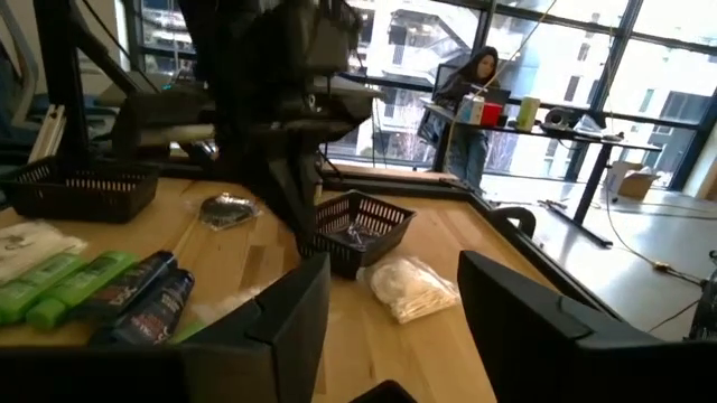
- How should I move — left/right, up/down — so the gripper aims at the green bottle near (x=71, y=291)? (Unit: cm)
- 26.8 cm left, 12.8 cm down
- What is the remaining forward travel for the fingers to reach the green bottle near (x=71, y=291)? (Unit: cm)
- 17.0 cm
